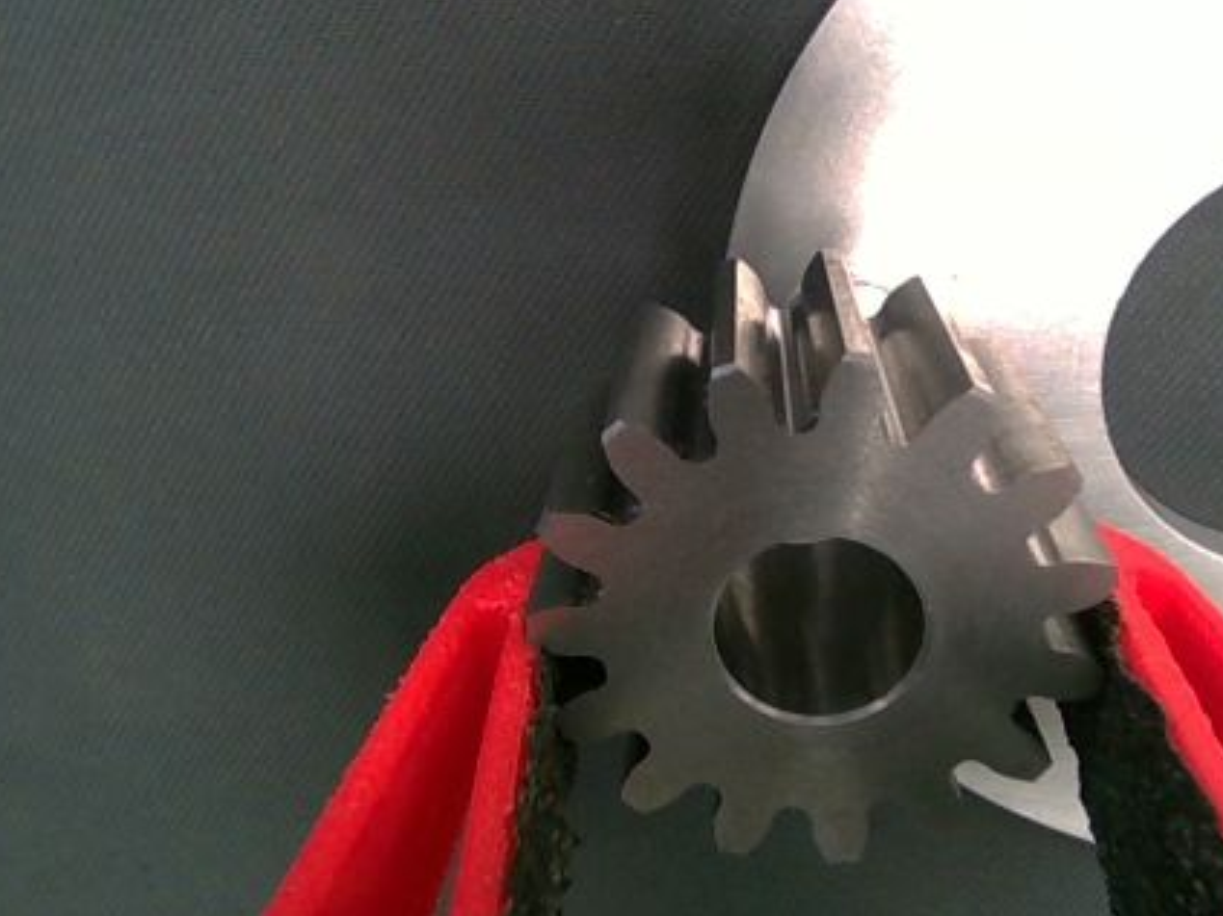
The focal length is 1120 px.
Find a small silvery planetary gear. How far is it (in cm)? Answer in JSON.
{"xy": [860, 463], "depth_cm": 7.5}
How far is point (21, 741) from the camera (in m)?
0.158
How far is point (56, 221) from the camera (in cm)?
13.6
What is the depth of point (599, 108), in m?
0.127
